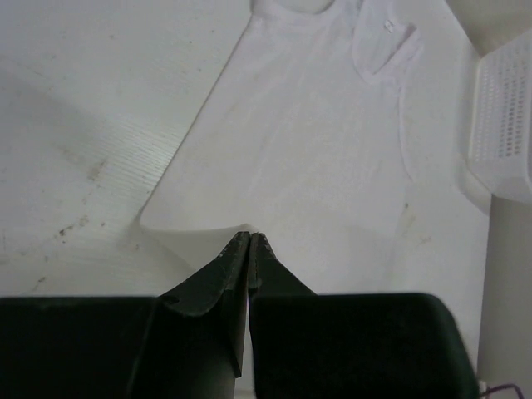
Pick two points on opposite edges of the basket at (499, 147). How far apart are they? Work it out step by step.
Real size ~ 31.9 cm
Edges: (499, 47), (499, 196)
Size in the image = 196 - 47 = 149 px
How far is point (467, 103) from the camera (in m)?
0.675
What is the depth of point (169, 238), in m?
0.273
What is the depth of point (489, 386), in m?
0.696
